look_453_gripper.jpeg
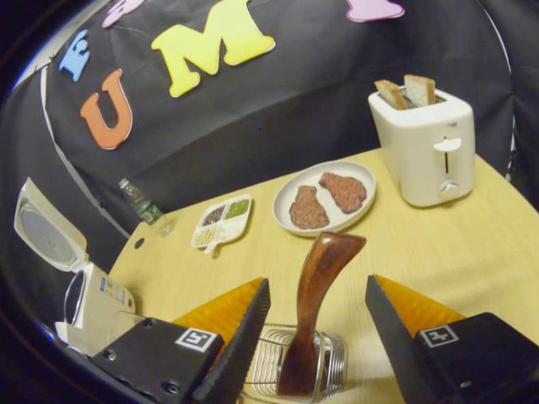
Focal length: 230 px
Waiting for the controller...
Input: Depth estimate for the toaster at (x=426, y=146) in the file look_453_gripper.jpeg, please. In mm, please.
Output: Around 197 millimeters
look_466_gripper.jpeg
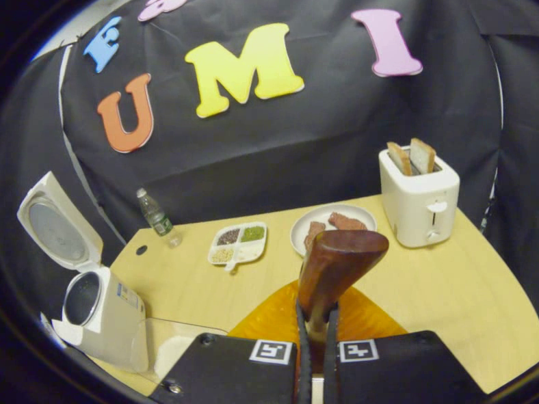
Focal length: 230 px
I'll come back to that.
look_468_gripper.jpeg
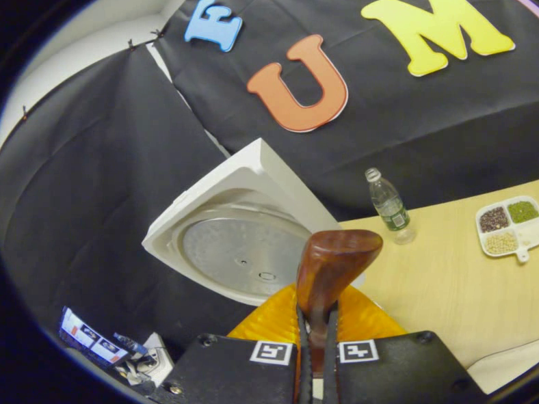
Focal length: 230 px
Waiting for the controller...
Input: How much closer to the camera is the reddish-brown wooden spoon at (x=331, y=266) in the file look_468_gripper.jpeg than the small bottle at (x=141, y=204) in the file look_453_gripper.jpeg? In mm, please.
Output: 492 millimeters
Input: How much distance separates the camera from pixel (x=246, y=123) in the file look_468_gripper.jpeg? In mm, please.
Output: Around 789 millimeters
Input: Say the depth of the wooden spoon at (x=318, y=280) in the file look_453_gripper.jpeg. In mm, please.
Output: Around 118 millimeters
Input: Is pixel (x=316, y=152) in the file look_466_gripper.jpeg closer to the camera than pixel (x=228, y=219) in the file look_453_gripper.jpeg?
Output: No
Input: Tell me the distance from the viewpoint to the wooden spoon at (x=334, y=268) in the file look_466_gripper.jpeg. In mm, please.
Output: Around 77 millimeters
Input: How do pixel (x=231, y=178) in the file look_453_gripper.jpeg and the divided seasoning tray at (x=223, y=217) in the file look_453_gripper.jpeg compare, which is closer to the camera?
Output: The divided seasoning tray at (x=223, y=217) in the file look_453_gripper.jpeg
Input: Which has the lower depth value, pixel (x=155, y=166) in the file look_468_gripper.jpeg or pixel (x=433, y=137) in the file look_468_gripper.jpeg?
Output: Pixel (x=433, y=137) in the file look_468_gripper.jpeg
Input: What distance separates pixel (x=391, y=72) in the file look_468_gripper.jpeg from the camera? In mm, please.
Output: Around 418 millimeters
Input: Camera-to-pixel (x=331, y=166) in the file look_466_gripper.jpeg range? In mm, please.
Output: Around 664 millimeters
